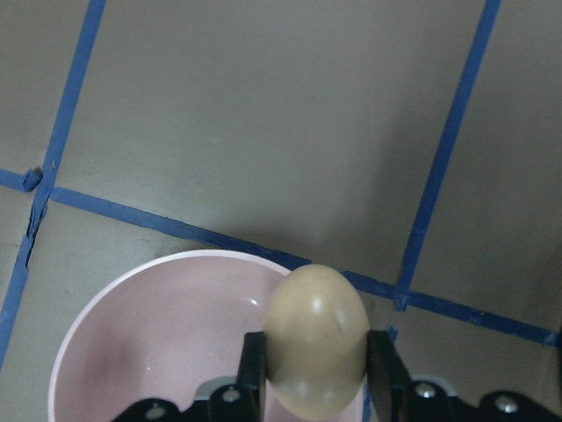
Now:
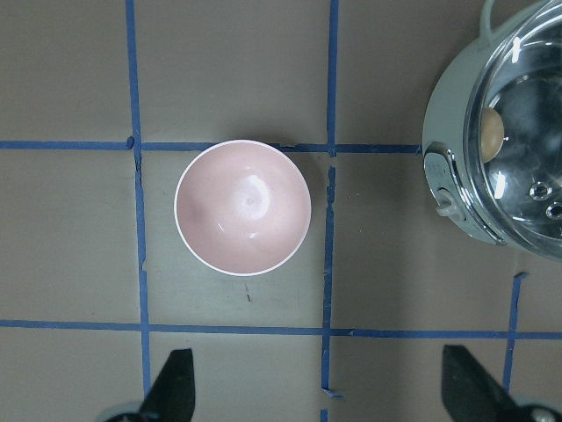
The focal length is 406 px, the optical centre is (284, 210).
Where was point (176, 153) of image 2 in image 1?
[113, 224]
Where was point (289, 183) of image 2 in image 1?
hidden
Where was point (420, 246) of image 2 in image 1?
out of view
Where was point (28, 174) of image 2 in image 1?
out of view
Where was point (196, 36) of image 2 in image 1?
[217, 30]
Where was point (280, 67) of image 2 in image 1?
[351, 128]
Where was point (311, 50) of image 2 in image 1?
[413, 117]
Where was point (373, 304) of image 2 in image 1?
out of view
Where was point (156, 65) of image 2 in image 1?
[129, 57]
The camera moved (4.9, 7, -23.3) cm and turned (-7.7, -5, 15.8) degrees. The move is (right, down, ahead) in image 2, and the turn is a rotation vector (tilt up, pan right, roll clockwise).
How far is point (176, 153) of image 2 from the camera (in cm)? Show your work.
In image 1: (113, 224)
Lens distortion: small
With the camera's turn undone = (113, 224) rotated by (7.7, 5, -15.8) degrees = (156, 210)
Shift in y = 210 - 153 = 57 px
Pixels from centre = 210 - 210 = 0 px
Depth = (focal length × move down - pixels from centre × move ahead) / shift = (406 × 7 - 0 × (-23.3)) / 57 = (2842 - 0) / 57 = 2842 / 57 = 49.9 cm
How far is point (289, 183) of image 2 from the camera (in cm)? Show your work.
In image 1: hidden, so can't triangulate
Depth by eye ≈ 47.4 cm
